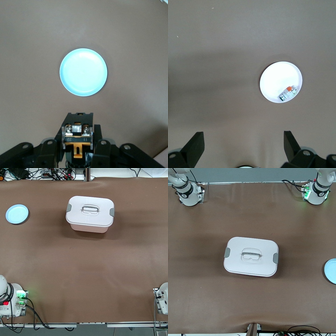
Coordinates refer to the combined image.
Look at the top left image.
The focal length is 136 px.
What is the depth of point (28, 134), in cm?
60.4
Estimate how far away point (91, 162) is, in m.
0.087
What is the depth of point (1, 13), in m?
0.541
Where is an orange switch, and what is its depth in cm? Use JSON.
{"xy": [77, 139], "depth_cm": 11.8}
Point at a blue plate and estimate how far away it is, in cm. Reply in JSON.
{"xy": [83, 72], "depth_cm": 54.2}
